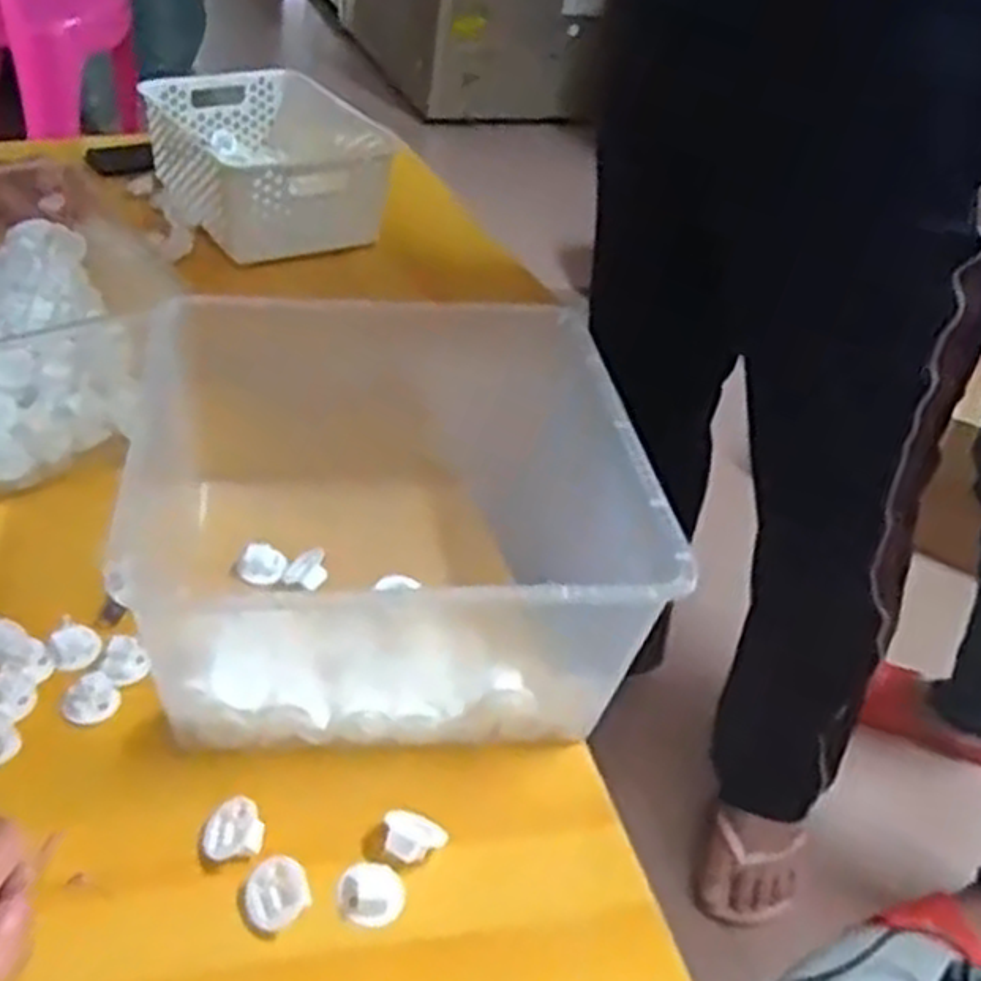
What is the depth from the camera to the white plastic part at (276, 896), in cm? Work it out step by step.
Edge pixels: (274, 855), (274, 936)
Real size across the view ≈ 4.0 cm
Size in the image = 936 - 855 = 81 px
Focal length ≈ 1100 px
Depth = focal length × real size / size in the image = 1100 × 4.0 / 81 = 54.3 cm
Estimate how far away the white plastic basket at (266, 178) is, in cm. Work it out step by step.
Edge pixels: (151, 150), (396, 150)
Real size across the view ≈ 27.8 cm
Size in the image = 396 - 151 = 245 px
Depth = focal length × real size / size in the image = 1100 × 27.8 / 245 = 124.8 cm
